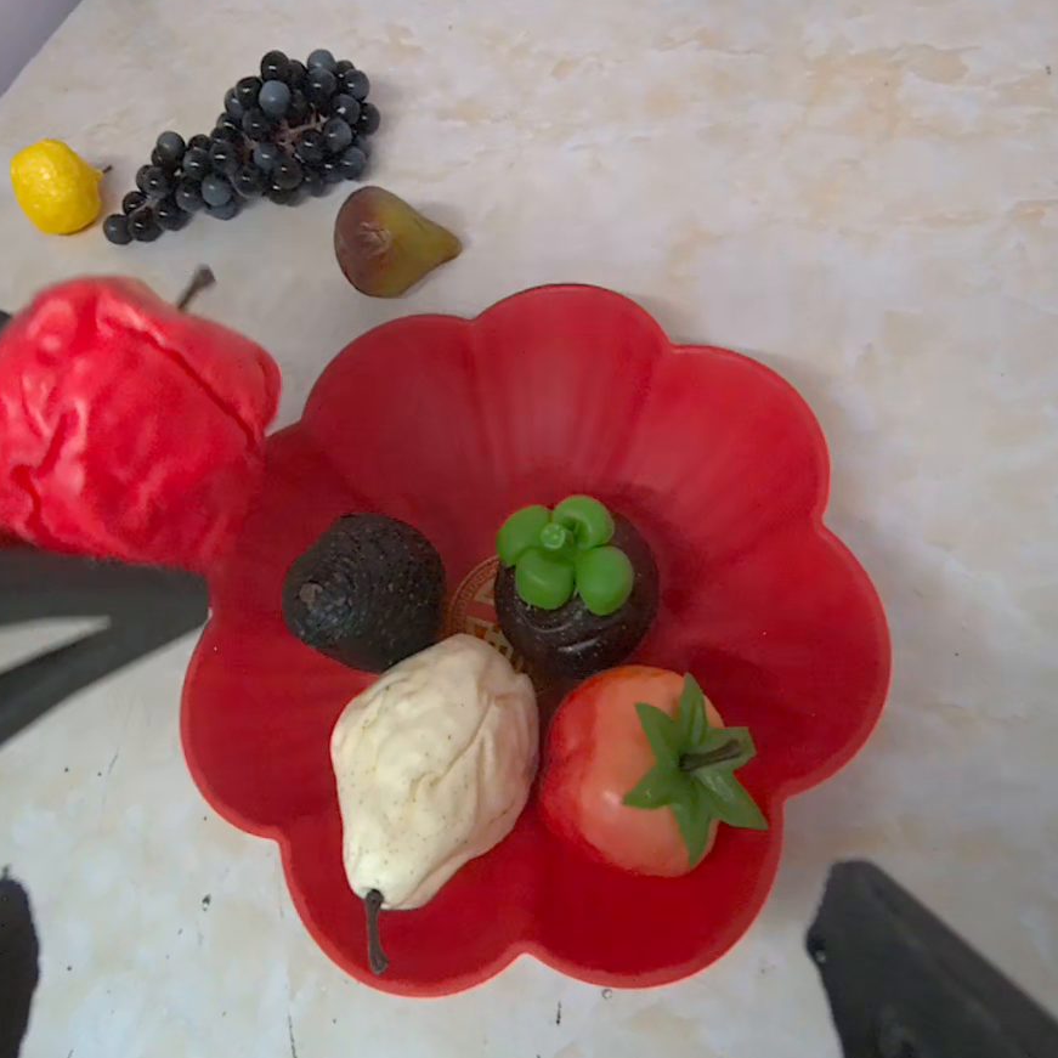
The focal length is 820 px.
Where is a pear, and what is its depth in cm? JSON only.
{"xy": [434, 764], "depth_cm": 26.0}
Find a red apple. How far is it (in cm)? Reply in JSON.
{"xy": [111, 409], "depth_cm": 17.0}
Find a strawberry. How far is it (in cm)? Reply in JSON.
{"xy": [640, 779], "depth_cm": 24.3}
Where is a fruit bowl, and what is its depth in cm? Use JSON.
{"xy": [780, 464], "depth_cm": 30.3}
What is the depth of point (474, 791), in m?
0.259
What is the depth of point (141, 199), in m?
0.538
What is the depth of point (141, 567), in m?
0.177
